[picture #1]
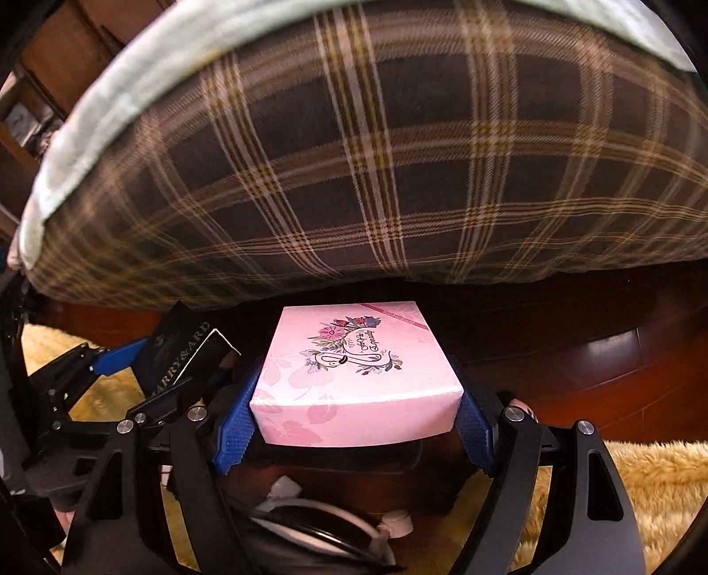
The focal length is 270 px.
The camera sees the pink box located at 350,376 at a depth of 92 mm.
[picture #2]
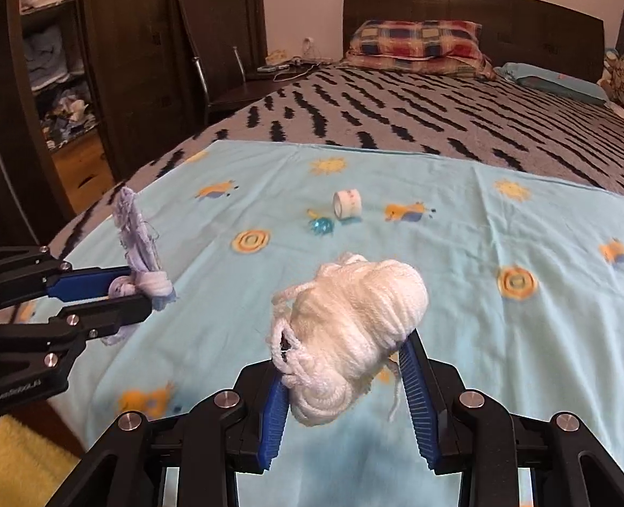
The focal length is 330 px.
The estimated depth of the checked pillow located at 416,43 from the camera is 1201 mm.
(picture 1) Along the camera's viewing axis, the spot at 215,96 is 62 mm out.
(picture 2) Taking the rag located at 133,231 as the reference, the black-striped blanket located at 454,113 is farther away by 578 mm.
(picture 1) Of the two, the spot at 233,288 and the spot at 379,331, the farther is the spot at 233,288.
